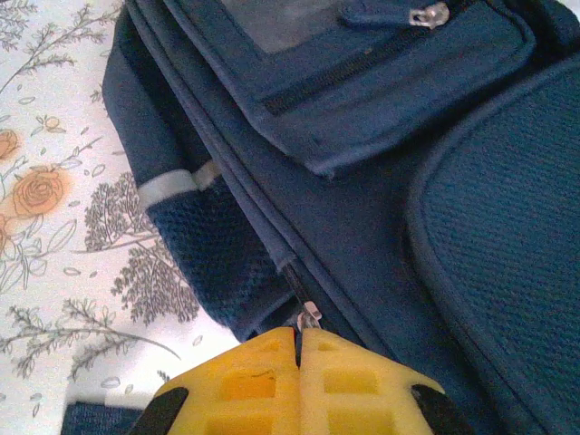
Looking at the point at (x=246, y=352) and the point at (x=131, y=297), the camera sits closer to the point at (x=246, y=352).
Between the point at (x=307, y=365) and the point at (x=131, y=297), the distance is fourteen centimetres.
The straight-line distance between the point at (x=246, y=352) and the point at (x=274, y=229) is five centimetres.
